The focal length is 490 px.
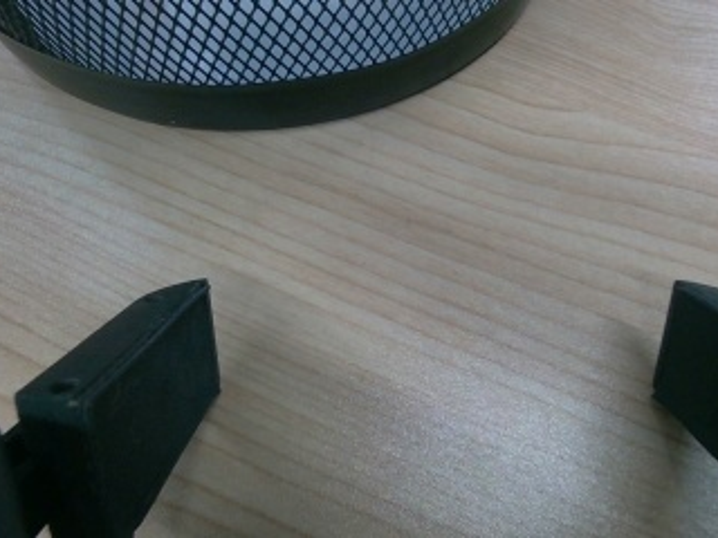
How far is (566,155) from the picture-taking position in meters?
0.123

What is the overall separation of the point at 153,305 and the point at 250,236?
0.043m

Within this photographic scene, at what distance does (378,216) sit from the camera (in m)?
0.117

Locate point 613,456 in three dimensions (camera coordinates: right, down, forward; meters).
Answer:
(0.049, 0.036, 0.090)

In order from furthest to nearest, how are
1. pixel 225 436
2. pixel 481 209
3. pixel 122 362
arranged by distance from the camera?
pixel 481 209, pixel 225 436, pixel 122 362

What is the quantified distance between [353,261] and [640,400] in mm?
67

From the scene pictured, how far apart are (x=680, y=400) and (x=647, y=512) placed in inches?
0.98

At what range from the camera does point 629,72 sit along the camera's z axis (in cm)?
13.5

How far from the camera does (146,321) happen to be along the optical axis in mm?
71

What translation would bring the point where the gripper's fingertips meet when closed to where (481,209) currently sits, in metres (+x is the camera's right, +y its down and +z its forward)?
(0.013, -0.021, 0.005)

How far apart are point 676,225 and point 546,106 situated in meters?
0.046

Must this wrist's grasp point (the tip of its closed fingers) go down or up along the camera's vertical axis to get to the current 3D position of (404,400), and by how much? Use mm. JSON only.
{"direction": "down", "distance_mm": 20}

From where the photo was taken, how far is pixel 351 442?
9.4 cm

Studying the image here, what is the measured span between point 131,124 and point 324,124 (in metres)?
0.051

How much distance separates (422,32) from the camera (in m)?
0.118

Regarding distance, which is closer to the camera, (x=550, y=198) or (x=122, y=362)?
(x=122, y=362)

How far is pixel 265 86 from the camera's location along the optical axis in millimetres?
115

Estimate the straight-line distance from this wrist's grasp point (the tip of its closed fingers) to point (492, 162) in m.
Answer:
0.040

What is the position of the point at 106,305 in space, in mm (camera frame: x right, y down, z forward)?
(-55, 8, 110)

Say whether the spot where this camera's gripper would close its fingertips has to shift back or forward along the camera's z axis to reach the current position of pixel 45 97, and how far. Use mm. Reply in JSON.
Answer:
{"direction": "forward", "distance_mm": 29}

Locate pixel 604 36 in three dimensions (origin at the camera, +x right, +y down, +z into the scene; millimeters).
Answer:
(74, -70, 142)

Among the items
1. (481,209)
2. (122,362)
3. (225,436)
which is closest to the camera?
(122,362)

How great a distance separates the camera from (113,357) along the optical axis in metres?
0.063

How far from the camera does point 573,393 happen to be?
96 millimetres

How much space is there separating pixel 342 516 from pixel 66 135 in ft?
0.388

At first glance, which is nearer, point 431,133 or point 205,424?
point 205,424
